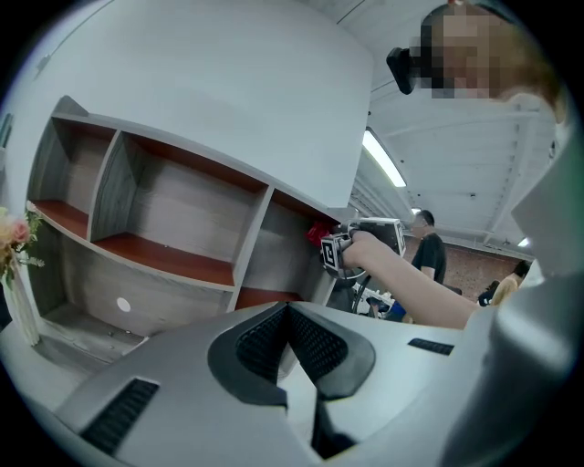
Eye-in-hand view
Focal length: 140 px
Looking at this photo, is the spot at pixel <180, 242> or the spot at pixel <289, 273> farther from where the picture was taken? Tell me briefly.
Answer:
Farther: the spot at pixel <289, 273>
i need the depth for the spot at pixel <207, 168>
Tell me briefly.
Answer:
The camera is 24.9 cm from the spot at pixel <207, 168>.
I need to know which of the spot at pixel <318, 178> and the spot at pixel <205, 272> is farther from the camera. Tell me briefly.
Answer:
My answer is the spot at pixel <318, 178>.
Quick one: the spot at pixel <244, 110> or the spot at pixel <408, 235>, which is farther out from the camera? Tell me briefly.
Answer:
The spot at pixel <408, 235> is the farther one.
From the spot at pixel <318, 178>, how far is the spot at pixel <207, 168>? Tell me briefly.
Answer:
Somewhere around 33.5 cm.
